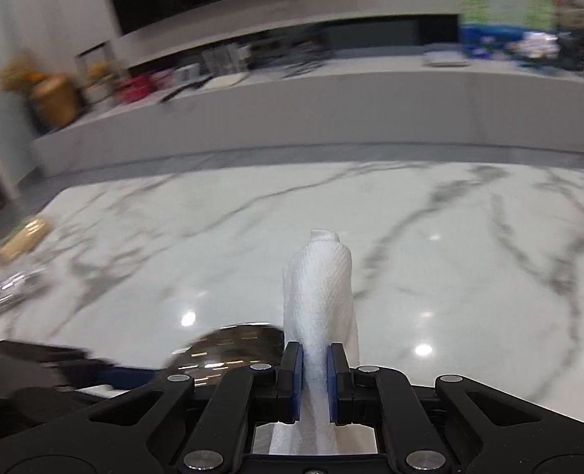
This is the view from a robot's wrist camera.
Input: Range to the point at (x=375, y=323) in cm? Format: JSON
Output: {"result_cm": 31.4}
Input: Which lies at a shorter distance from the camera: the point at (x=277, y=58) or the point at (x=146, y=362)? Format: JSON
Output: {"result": "point at (x=146, y=362)"}
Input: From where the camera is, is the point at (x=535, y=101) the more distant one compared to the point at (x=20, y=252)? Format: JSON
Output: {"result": true}
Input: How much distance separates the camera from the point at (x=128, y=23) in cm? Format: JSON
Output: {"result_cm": 148.3}
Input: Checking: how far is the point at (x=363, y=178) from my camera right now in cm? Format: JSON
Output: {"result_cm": 50.3}
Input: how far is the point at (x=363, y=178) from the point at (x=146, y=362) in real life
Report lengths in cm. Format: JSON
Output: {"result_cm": 35.3}
